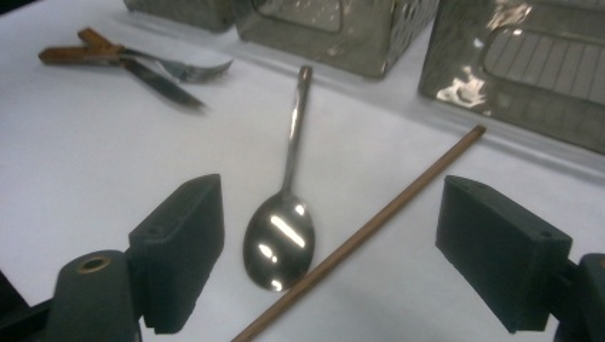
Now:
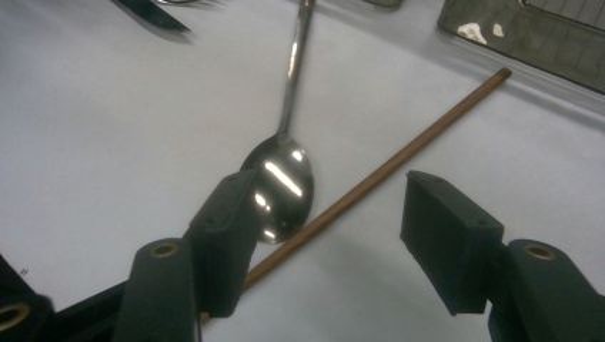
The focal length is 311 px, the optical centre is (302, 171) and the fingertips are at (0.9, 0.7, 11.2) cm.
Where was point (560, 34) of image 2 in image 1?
[525, 96]
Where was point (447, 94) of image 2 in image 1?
[431, 149]
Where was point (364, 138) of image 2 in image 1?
[359, 192]
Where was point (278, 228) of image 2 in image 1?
[284, 278]
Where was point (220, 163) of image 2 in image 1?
[229, 220]
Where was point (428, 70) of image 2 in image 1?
[413, 129]
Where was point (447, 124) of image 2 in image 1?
[433, 175]
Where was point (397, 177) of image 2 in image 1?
[393, 223]
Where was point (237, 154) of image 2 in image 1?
[245, 212]
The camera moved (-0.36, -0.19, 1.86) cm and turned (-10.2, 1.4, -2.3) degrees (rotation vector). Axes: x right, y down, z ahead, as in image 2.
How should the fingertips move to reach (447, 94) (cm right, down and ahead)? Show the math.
In image 1: (431, 149)
Lens distortion: small
With the camera's turn undone = (431, 149) rotated by (10.2, -1.4, 2.3) degrees = (427, 98)
Shift in x = 427 - 447 = -20 px
Pixels from centre = 427 - 302 = 125 px
Depth = (focal length * move right - pixels from centre * move ahead) / shift = (311 * (-0.36) - 125 * 1.86) / (-20) = (-111.96 - 232.5) / (-20) = -344.46 / (-20) = 17.2 cm
Right of the camera = (x - centre x) * depth / focal length = (447 - 302) * 17.2 / 311 = 8.0 cm
Down from the camera = (y - centre y) * depth / focal length = (94 - 171) * 17.2 / 311 = -4.3 cm
Offset = (right, down, depth) - fingertips = (8.0, -4.3, 17.2) - (0.9, 0.7, 11.2) = (7.1, -5.0, 6.0) cm
Between the fingers? no
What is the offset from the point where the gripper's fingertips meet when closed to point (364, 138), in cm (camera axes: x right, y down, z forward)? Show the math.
In image 1: (359, 192)
Lens distortion: small
With the camera's turn undone = (359, 192) rotated by (10.2, -1.4, 2.3) degrees = (352, 139)
Shift in x = 352 - 364 = -12 px
Pixels from centre = 352 - 302 = 50 px
Depth = (focal length * move right - pixels from centre * move ahead) / shift = (311 * (-0.36) - 50 * 1.86) / (-12) = (-111.96 - 93) / (-12) = -204.96 / (-12) = 17.1 cm
Right of the camera = (x - centre x) * depth / focal length = (364 - 302) * 17.1 / 311 = 3.4 cm
Down from the camera = (y - centre y) * depth / focal length = (138 - 171) * 17.1 / 311 = -1.8 cm
Offset = (right, down, depth) - fingertips = (3.4, -1.8, 17.1) - (0.9, 0.7, 11.2) = (2.5, -2.5, 5.9) cm
Between the fingers? no
